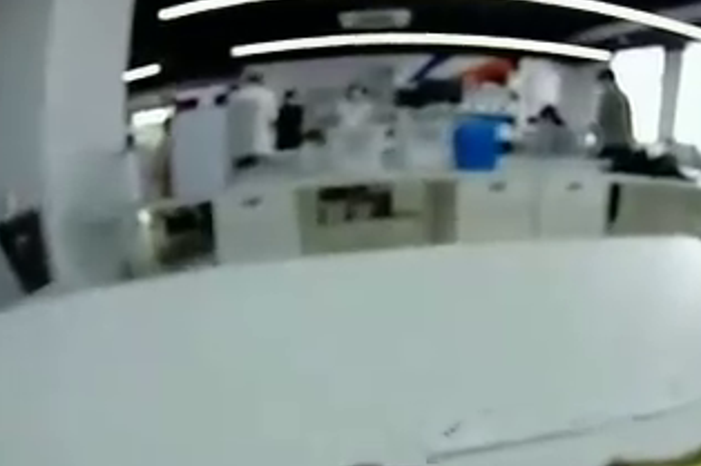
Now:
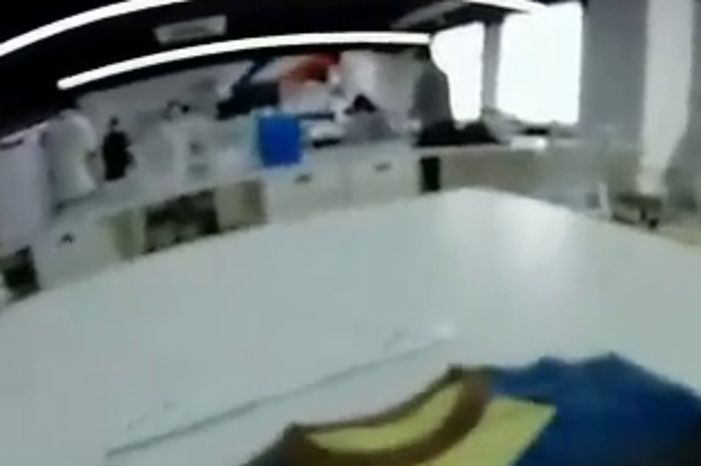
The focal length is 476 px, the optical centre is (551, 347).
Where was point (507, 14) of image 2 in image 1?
[689, 42]
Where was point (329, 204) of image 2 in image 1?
[522, 218]
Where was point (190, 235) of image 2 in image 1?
[364, 215]
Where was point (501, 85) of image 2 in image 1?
[678, 113]
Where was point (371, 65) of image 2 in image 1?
[552, 76]
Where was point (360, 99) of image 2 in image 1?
[547, 111]
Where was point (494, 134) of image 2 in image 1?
[679, 168]
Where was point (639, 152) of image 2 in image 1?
out of view
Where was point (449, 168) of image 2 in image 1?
[633, 195]
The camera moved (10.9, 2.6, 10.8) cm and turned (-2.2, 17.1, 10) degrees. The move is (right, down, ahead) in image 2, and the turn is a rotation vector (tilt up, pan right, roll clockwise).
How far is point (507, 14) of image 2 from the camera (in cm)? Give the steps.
In image 1: (689, 42)
Lens distortion: too large to triangulate
Depth by eye ≈ 486.1 cm
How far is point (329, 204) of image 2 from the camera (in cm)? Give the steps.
In image 1: (522, 218)
Lens distortion: too large to triangulate
Depth by eye ≈ 197.5 cm
